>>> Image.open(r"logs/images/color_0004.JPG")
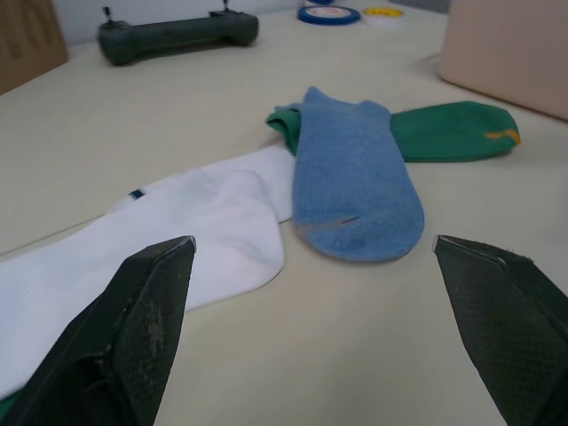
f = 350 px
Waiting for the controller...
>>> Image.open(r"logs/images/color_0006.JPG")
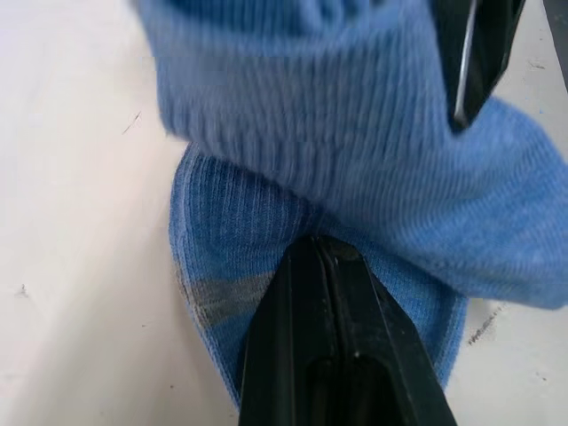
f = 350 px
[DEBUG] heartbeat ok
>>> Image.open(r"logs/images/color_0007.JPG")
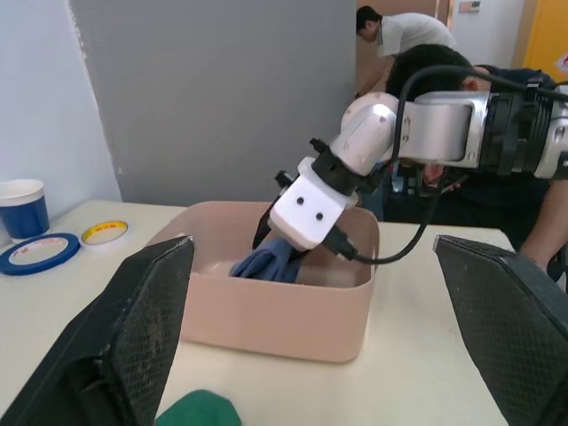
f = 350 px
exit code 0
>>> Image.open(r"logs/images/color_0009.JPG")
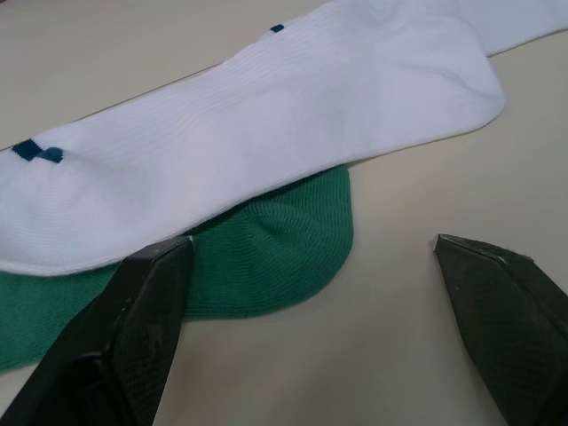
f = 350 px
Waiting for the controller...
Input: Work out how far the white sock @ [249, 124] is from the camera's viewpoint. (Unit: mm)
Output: 134
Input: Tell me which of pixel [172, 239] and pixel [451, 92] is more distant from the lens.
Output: pixel [451, 92]
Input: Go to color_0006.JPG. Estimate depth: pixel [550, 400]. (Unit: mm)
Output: 89
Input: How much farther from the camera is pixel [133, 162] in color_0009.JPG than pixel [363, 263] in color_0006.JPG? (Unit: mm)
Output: 52
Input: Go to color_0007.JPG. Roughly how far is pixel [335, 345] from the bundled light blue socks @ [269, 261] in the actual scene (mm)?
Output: 98
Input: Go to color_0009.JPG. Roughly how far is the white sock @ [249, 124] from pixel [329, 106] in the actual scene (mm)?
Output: 32
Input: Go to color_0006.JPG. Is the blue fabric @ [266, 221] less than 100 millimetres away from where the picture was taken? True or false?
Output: true
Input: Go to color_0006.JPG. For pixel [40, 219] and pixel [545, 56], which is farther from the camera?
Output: pixel [545, 56]
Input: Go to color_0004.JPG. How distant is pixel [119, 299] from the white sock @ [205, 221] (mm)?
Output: 146
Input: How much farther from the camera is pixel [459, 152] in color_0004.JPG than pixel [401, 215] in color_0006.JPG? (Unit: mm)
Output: 213
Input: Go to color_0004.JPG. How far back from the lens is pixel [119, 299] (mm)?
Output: 64
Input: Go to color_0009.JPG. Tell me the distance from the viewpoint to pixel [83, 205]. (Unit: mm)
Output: 117
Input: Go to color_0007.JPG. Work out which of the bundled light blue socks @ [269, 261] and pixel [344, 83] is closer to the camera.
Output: bundled light blue socks @ [269, 261]
